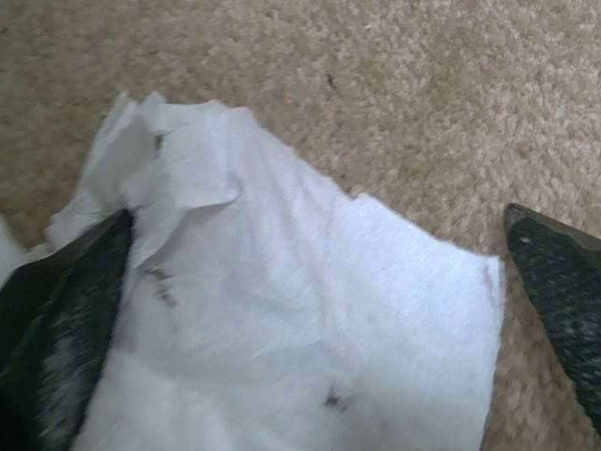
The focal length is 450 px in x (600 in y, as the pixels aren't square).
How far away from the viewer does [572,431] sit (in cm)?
11.9

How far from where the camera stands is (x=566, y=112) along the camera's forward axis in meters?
0.152

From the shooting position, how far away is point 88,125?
140 mm

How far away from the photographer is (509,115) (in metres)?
0.151

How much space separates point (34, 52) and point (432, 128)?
0.431 feet

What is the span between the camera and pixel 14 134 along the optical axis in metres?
0.138

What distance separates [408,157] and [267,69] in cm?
5.0

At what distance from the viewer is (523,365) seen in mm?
121

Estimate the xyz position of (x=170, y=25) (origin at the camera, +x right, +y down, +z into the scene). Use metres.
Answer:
(-0.044, -0.051, 0.151)

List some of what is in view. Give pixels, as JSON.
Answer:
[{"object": "tissue", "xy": [285, 327]}]

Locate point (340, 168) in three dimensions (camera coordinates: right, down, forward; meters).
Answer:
(0.012, -0.013, 0.140)

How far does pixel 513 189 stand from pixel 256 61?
8.8 centimetres

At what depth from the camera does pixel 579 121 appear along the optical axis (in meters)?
0.152

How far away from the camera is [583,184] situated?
146mm

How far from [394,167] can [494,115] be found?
0.124ft
